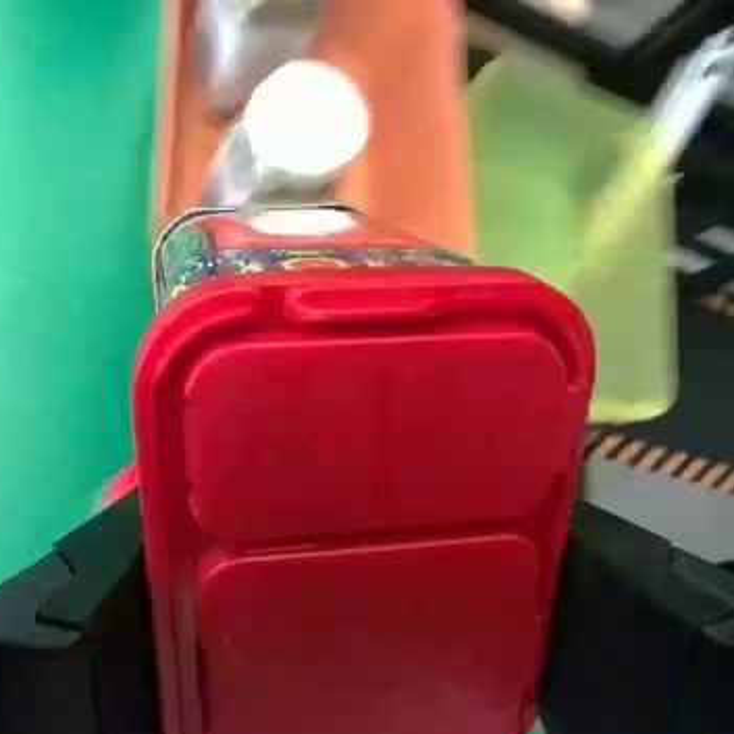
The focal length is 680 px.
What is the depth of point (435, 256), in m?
0.08
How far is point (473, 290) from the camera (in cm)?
6.7
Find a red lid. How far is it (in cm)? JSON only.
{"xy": [362, 450], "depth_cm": 6.9}
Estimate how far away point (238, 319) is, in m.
0.06
